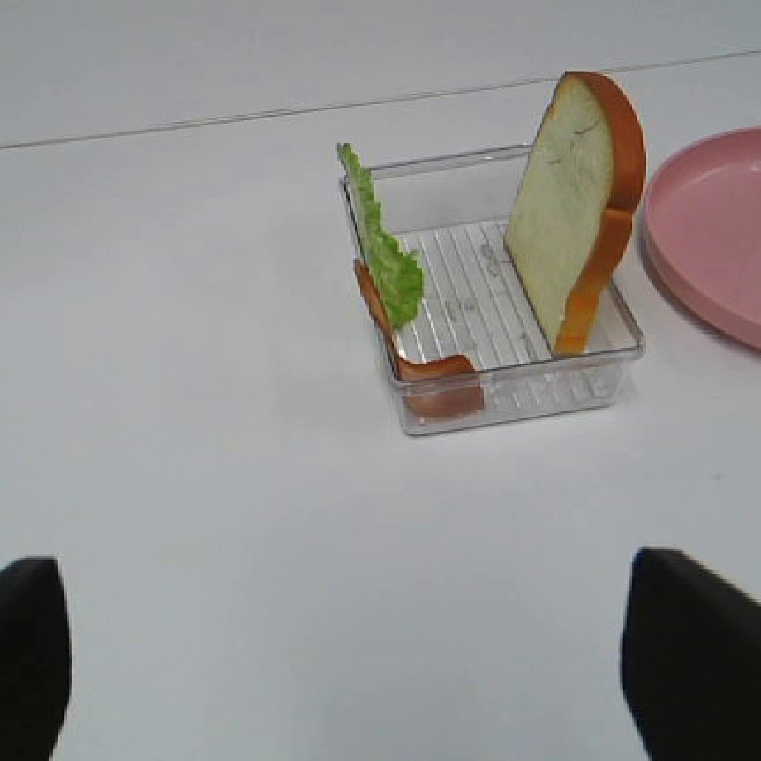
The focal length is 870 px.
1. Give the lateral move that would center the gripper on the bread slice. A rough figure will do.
Close to 131 mm right.
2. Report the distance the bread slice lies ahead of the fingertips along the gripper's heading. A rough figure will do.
Approx. 364 mm.
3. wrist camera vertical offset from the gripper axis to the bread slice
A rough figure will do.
Looks like 12 mm up.
